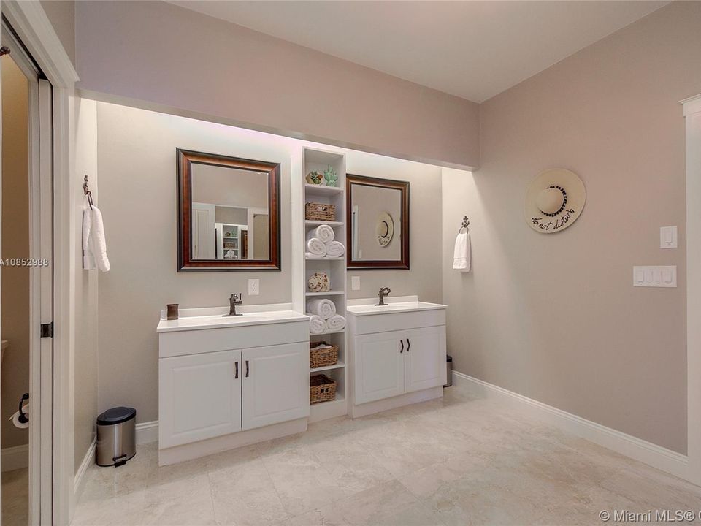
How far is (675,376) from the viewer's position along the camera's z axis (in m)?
2.05

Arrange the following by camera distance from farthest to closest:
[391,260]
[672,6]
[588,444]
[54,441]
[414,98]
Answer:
[391,260] → [414,98] → [588,444] → [672,6] → [54,441]

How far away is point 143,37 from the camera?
212 centimetres

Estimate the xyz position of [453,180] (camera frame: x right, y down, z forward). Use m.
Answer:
(1.15, -0.92, 3.81)

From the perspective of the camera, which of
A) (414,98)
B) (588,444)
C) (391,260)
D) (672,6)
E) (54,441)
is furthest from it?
(391,260)

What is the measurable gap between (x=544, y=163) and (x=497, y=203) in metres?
0.55

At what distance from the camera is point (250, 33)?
2.38 meters

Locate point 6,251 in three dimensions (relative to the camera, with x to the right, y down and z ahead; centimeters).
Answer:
(-130, -4, 137)

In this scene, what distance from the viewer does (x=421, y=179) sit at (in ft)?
12.6

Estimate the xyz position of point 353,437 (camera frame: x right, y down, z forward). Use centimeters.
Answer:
(3, 132, 263)

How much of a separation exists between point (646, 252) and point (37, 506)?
11.8 ft

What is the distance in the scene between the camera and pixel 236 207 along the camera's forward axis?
291cm

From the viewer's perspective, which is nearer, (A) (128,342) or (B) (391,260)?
(A) (128,342)

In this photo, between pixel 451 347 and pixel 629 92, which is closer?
pixel 629 92

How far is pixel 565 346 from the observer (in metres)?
2.67

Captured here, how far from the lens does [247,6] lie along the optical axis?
2172 millimetres

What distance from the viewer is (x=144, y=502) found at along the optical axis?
6.35 feet

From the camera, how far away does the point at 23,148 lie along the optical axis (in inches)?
61.8

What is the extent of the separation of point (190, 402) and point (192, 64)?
2.17 meters

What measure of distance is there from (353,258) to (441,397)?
5.34 ft

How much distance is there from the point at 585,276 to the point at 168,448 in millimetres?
3155

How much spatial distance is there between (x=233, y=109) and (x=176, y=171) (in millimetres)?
748
